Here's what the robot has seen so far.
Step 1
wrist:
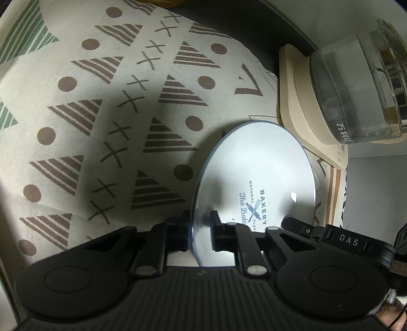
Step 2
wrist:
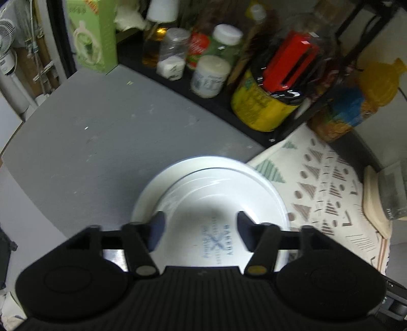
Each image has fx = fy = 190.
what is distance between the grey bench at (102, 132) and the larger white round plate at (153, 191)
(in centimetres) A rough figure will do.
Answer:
The segment joining the grey bench at (102, 132) and the larger white round plate at (153, 191) has a length of 14cm.
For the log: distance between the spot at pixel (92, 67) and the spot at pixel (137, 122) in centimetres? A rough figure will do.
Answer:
A straight line from the spot at pixel (92, 67) to the spot at pixel (137, 122) would be 17cm long.
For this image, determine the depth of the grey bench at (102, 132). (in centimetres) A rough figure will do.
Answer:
The scene depth at the grey bench at (102, 132) is 26cm.
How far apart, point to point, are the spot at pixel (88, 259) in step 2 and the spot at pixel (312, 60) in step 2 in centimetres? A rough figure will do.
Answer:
The Euclidean distance from the spot at pixel (88, 259) in step 2 to the spot at pixel (312, 60) in step 2 measures 28cm.
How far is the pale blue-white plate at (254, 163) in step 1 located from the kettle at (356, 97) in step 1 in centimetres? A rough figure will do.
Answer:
The 3D distance between the pale blue-white plate at (254, 163) in step 1 and the kettle at (356, 97) in step 1 comes to 14cm.
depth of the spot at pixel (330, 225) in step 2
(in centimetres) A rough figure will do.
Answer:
In camera coordinates, the spot at pixel (330, 225) in step 2 has a depth of 30cm.
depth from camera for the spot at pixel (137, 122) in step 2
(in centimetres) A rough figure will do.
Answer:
Measured from the camera, the spot at pixel (137, 122) in step 2 is 28cm away.
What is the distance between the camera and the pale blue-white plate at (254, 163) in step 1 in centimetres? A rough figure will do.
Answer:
Along the camera's viewing axis, the pale blue-white plate at (254, 163) in step 1 is 18cm out.
